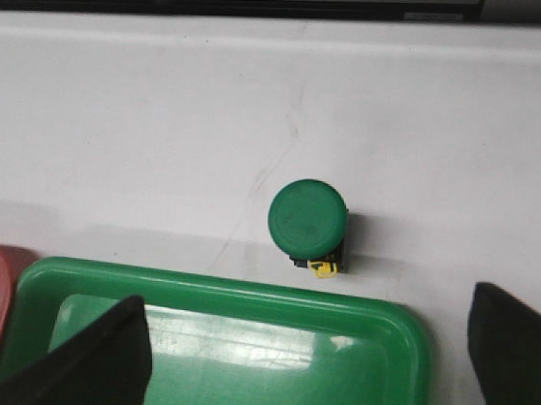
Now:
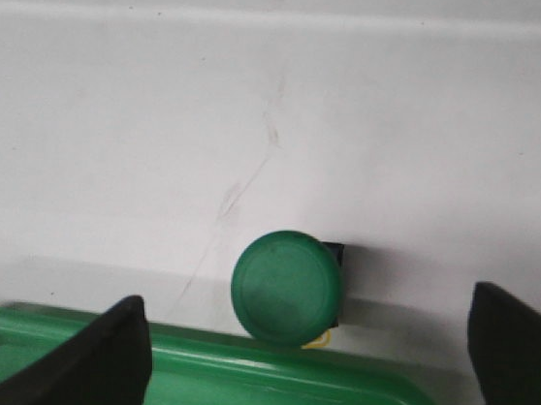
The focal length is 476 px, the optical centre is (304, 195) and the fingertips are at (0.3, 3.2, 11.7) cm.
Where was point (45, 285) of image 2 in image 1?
[111, 247]
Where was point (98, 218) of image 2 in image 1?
[154, 195]
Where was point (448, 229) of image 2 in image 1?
[431, 202]
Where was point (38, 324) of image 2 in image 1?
[109, 268]
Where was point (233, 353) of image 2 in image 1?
[258, 287]
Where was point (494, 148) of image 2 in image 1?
[466, 142]
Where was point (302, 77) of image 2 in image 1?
[317, 89]
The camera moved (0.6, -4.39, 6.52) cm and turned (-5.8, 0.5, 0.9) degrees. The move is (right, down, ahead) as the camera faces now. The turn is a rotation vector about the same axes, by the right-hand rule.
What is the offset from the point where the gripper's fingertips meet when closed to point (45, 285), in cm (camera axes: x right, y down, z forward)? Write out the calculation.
In image 1: (111, 247)
Lens distortion: small
With the camera's turn undone = (111, 247) rotated by (5.8, -0.5, -0.9) degrees = (108, 202)
Disparity in y = 202 - 285 = -83 px
Pixels from centre = 202 - 195 = 7 px
Depth = (focal length · move down - pixels from centre · move ahead) / disparity = (476 · (-4.39) - 7 · 6.52) / (-83) = (-2089.64 - 45.64) / (-83) = -2135.28 / (-83) = 25.7 cm
Right of the camera ≈ -13.8 cm
Down from the camera ≈ 4.8 cm
Offset = (right, down, depth) - fingertips = (-13.8, 4.8, 25.7) - (0.3, 3.2, 11.7) = (-14.1, 1.6, 14.0) cm
If I closed now, would that point be between the fingertips? no
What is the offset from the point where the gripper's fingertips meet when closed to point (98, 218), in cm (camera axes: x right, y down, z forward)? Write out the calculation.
In image 1: (154, 195)
Lens distortion: small
With the camera's turn undone = (154, 195) rotated by (5.8, -0.5, -0.9) degrees = (148, 149)
Disparity in y = 149 - 218 = -69 px
Pixels from centre = 149 - 195 = -46 px
Depth = (focal length · move down - pixels from centre · move ahead) / disparity = (476 · (-4.39) - (-46) · 6.52) / (-69) = (-2089.64 - (-299.92)) / (-69) = -1789.72 / (-69) = 25.9 cm
Right of the camera = (x - centre x) · depth / focal length = (98 - 304) · 25.9 / 476 = -11.2 cm
Down from the camera = (y - centre y) · depth / focal length = (218 - 195) · 25.9 / 476 = 1.3 cm
Offset = (right, down, depth) - fingertips = (-11.2, 1.3, 25.9) - (0.3, 3.2, 11.7) = (-11.5, -1.9, 14.2) cm
If I closed now, would that point be between the fingertips? no
